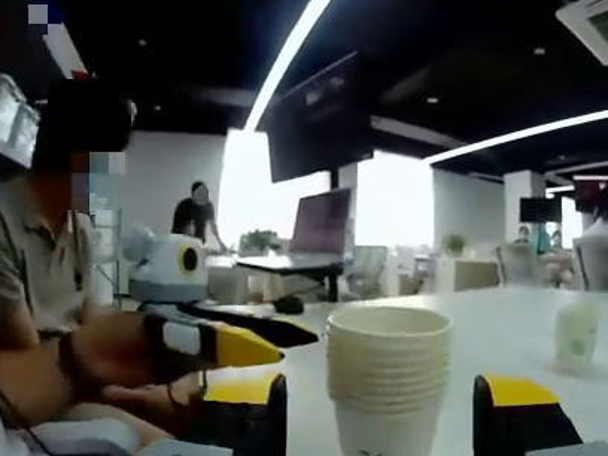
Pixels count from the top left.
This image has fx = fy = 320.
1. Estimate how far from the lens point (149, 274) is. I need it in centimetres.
27.5 centimetres from the camera.
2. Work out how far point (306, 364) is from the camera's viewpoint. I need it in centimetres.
About 42.5 centimetres.
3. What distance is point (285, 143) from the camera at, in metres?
Estimated at 1.311 metres.
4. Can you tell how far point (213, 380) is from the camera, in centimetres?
Somewhere near 34.8 centimetres.
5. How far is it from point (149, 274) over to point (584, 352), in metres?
Roughly 0.512 metres in a straight line.
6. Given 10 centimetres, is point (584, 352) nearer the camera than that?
no
